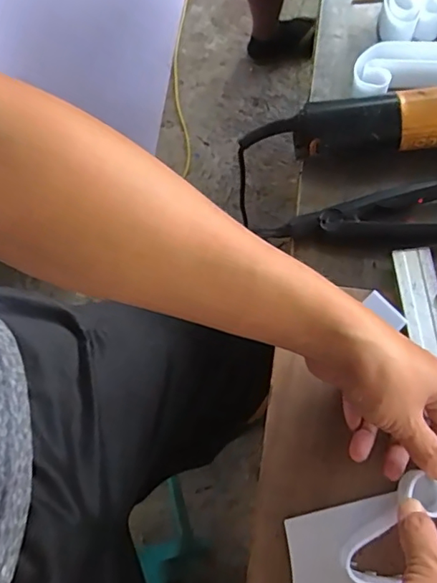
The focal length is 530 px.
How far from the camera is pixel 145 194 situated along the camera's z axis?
281 millimetres

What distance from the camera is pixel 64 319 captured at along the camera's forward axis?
1.585 feet

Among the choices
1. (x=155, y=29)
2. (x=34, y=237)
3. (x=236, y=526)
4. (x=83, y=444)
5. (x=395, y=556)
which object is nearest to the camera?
(x=34, y=237)

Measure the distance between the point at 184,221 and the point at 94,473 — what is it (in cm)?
24.1

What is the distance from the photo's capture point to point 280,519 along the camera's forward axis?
413 mm

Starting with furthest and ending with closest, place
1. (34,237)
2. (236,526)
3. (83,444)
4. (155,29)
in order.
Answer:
(155,29)
(236,526)
(83,444)
(34,237)

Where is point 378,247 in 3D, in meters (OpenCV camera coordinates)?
(0.150, -0.042, 0.483)

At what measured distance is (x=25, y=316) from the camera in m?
0.48

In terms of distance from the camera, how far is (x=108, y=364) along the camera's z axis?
1.557 feet

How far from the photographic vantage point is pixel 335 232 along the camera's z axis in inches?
18.93

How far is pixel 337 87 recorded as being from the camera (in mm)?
561

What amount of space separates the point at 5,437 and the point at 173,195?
0.22 metres

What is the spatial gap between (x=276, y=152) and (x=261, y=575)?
3.708ft

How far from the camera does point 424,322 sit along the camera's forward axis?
0.44 meters

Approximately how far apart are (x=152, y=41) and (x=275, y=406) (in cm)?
120.5

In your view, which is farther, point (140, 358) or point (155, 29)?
point (155, 29)

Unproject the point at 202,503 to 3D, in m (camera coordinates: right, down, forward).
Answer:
(-0.027, 0.428, 1.142)

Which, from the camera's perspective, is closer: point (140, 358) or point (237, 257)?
point (237, 257)

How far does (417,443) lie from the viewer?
0.35 m

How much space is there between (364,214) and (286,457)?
222 mm

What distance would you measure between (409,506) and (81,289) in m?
0.26

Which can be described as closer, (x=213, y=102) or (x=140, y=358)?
(x=140, y=358)

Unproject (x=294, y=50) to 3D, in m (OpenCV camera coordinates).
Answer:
(0.211, -0.671, 1.426)
